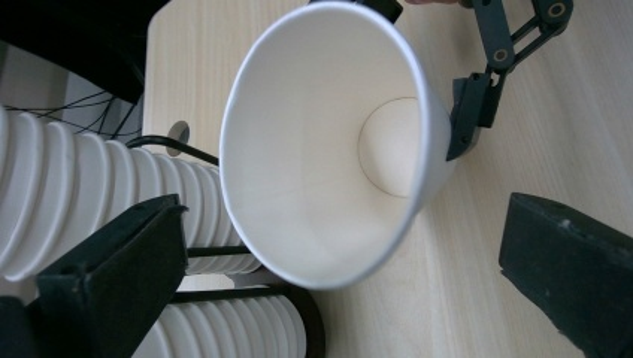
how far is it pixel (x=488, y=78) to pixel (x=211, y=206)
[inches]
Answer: roughly 7.2 in
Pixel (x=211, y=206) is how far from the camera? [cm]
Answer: About 22.8 cm.
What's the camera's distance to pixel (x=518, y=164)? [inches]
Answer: Close to 8.3 in.
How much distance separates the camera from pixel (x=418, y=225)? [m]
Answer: The depth is 0.238 m.
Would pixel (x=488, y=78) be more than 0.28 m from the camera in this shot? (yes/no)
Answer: No.
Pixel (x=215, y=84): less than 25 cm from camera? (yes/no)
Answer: No.
